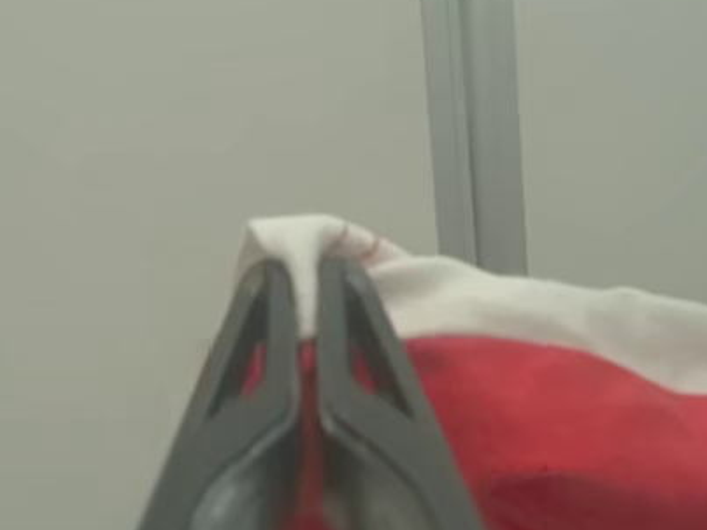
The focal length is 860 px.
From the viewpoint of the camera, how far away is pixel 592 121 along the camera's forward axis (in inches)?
22.71

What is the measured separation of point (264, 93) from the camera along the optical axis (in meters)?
0.491

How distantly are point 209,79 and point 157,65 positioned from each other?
0.031m

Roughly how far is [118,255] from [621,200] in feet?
1.126

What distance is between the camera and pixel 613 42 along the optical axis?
572mm

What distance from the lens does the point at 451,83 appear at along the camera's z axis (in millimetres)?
535

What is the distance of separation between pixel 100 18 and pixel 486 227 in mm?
279

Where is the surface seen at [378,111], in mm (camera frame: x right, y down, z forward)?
(15, -95, 522)

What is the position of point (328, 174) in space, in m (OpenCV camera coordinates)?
(-0.015, -0.056, 0.520)

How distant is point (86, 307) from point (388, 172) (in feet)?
0.652

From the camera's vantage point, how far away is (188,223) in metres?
0.491

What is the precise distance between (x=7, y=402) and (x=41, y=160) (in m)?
0.131

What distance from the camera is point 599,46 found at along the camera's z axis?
56.8 cm

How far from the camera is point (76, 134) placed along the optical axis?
0.458 metres

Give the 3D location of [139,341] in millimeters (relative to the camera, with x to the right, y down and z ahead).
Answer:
(-121, 43, 484)

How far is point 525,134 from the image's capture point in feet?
1.841

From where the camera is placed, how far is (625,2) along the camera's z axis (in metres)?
0.568
